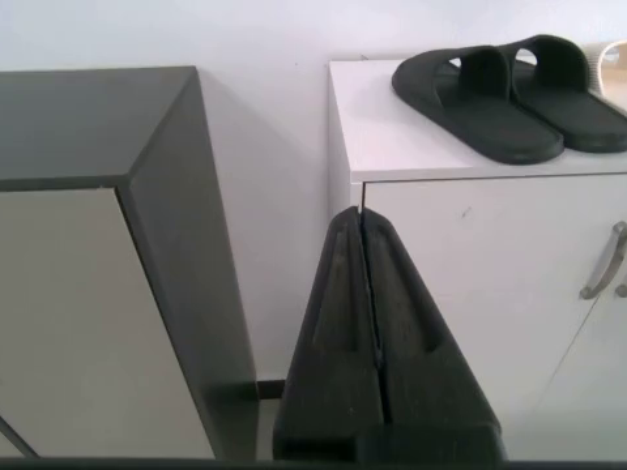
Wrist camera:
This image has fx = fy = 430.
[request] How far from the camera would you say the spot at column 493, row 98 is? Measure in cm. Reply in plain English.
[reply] From where the picture was taken, the spot at column 493, row 98 is about 37.4 cm away.
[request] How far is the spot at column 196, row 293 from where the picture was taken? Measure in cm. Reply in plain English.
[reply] The distance between the lens and the spot at column 196, row 293 is 49.1 cm.
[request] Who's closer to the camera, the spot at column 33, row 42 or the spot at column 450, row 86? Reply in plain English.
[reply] The spot at column 33, row 42 and the spot at column 450, row 86 differ in depth, and the closer of them is the spot at column 450, row 86.
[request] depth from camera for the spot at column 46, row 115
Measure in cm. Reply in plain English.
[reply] Along the camera's viewing axis, the spot at column 46, row 115 is 39.7 cm out.
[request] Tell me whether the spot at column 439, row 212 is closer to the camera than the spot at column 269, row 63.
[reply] yes
